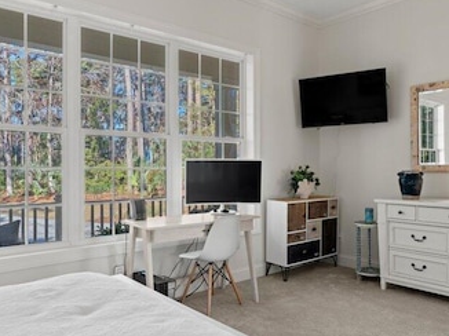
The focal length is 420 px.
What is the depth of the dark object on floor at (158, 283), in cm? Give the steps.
Edges: (132, 273), (169, 291)
Physical size ≈ 34.3 cm
Apparent size = √((169 - 132)² + (291 - 273)²) = 41 px
Depth = focal length · physical size / apparent size = 420 · 34.3 / 41 = 351.4 cm
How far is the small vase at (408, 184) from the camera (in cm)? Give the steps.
Edges: (410, 170), (410, 198)
Physical size ≈ 27.2 cm
Apparent size = 198 - 170 = 28 px
Depth = focal length · physical size / apparent size = 420 · 27.2 / 28 = 408.0 cm
